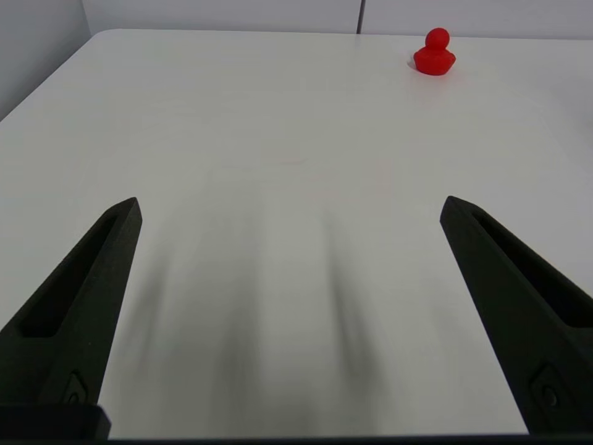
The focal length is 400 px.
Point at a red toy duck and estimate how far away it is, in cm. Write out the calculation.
Position in the image: (435, 59)
Edge pixels: (425, 45), (453, 63)
Span in pixels = sqrt((453 - 425)^2 + (63 - 45)^2) = 33 px
Actual span: about 3.8 cm
Distance from the camera = focal length * actual span / span in pixels = 400 * 3.8 / 33 = 46.1 cm
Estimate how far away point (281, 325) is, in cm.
21.1
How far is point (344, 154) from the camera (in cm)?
33.5
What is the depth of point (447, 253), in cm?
25.2
